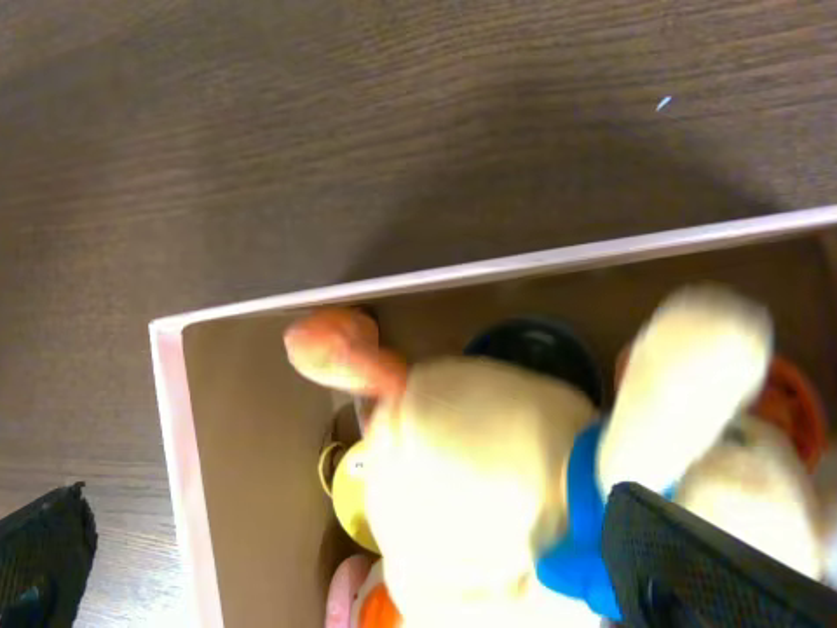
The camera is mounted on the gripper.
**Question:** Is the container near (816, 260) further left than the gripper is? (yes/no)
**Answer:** No

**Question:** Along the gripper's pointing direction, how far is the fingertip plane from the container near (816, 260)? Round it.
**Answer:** About 10 cm

